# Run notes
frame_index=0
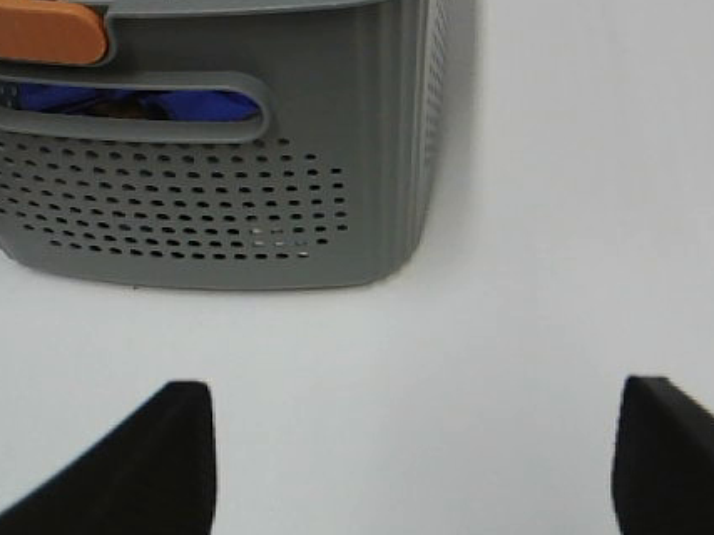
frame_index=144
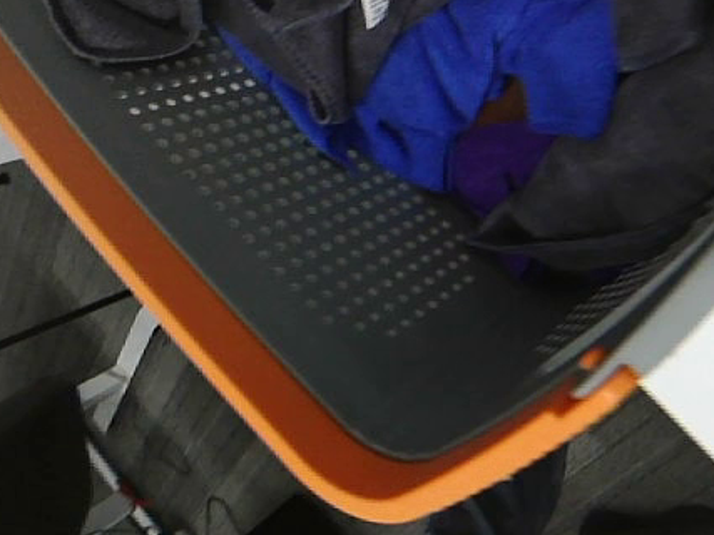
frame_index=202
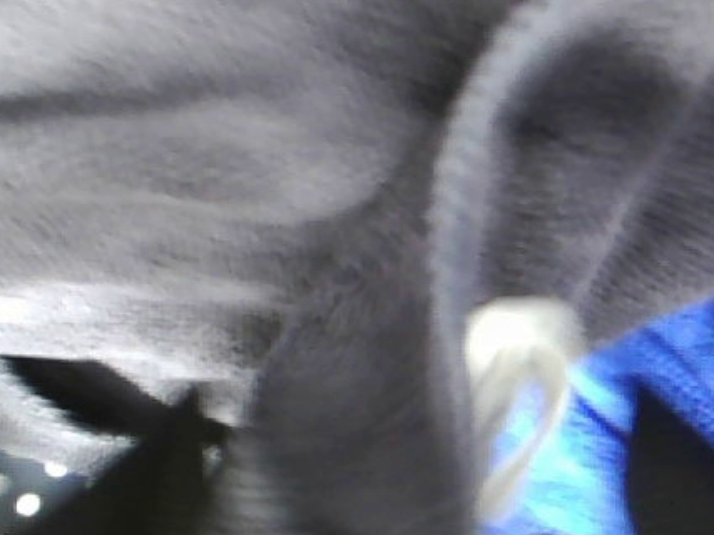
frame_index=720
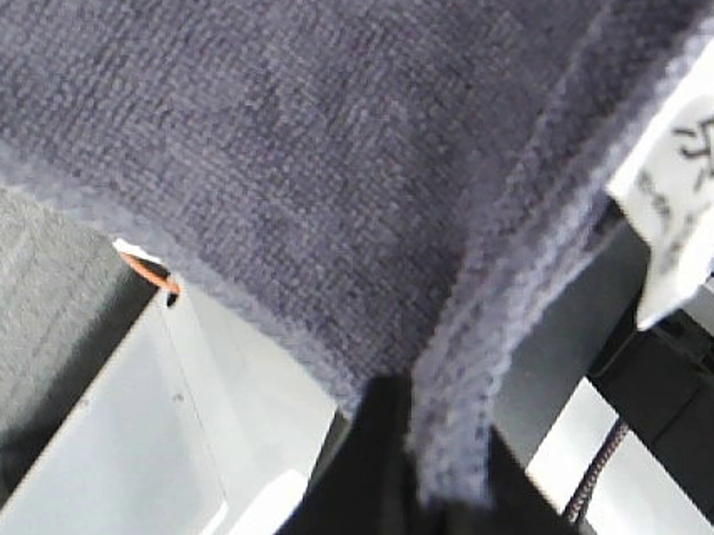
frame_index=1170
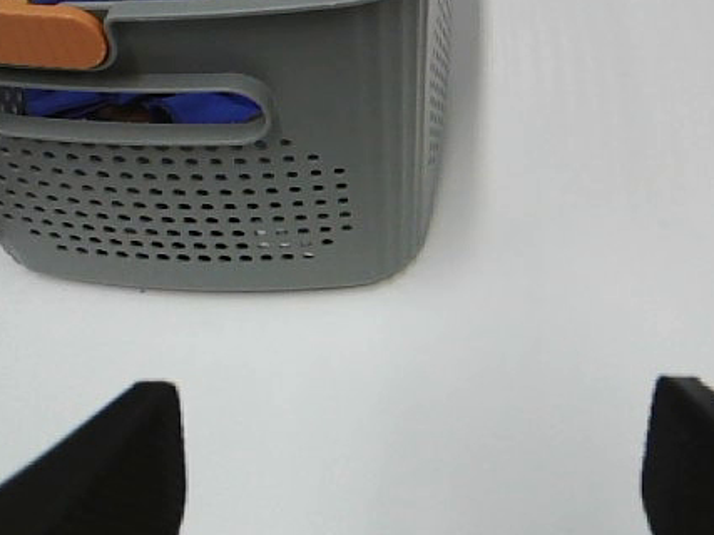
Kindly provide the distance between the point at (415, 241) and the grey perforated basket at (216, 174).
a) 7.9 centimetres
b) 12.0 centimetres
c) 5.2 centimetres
b
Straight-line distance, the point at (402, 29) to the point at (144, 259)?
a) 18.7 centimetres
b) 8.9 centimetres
a
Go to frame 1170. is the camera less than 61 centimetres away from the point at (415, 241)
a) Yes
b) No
a
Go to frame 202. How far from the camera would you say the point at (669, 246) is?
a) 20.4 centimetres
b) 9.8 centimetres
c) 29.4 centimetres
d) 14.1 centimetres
b
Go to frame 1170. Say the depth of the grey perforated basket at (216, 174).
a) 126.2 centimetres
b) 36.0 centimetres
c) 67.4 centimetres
b
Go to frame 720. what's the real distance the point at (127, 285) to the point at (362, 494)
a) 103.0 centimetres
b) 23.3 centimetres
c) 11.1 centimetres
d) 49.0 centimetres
a
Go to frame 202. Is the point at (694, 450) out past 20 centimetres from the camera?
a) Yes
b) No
b
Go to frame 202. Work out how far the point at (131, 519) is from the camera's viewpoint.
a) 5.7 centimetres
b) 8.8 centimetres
b
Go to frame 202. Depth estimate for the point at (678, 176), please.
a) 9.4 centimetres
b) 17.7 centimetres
a
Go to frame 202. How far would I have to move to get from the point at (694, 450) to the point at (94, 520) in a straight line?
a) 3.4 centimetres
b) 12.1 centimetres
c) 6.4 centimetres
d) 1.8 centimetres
c
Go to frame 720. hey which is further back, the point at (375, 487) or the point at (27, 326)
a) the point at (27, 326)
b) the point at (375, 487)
a
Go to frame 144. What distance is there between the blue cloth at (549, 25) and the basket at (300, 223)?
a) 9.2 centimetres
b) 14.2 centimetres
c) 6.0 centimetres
b
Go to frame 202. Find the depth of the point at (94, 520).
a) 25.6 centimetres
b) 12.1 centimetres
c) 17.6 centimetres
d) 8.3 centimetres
d
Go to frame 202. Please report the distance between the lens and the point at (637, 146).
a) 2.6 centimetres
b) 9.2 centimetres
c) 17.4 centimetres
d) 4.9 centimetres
b
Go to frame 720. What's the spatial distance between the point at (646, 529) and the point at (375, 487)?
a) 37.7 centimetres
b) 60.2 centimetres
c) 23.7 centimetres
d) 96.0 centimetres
a
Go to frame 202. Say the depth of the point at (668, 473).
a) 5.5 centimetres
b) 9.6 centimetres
b
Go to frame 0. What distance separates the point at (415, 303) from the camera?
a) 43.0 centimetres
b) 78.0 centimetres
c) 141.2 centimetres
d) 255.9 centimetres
a
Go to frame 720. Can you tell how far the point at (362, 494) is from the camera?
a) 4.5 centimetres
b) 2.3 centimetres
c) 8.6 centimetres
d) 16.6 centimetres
c
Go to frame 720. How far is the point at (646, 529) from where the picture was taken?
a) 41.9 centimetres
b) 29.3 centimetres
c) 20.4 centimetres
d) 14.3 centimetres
a
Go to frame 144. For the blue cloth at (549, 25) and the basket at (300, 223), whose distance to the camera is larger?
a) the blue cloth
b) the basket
b
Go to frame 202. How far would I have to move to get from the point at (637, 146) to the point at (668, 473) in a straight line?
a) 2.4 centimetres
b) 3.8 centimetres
b
